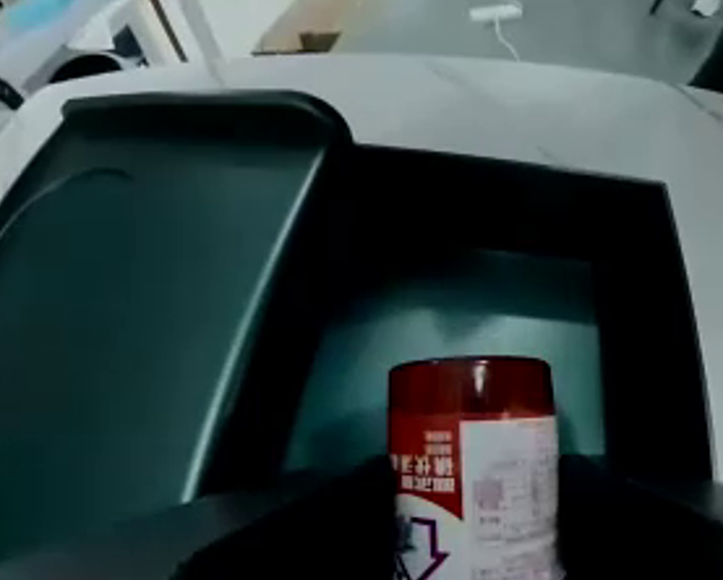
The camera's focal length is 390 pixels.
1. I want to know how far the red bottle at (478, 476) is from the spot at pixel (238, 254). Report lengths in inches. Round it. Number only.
4
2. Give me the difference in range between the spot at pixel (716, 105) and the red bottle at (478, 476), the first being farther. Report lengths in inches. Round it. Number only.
4
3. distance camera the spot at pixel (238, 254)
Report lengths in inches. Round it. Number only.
5
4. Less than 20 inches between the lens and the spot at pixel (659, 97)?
Yes
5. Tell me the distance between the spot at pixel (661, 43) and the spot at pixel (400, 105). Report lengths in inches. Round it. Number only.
78
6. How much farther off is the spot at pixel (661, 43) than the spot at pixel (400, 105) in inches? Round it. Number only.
41
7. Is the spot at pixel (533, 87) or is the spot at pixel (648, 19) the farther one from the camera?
spot at pixel (648, 19)
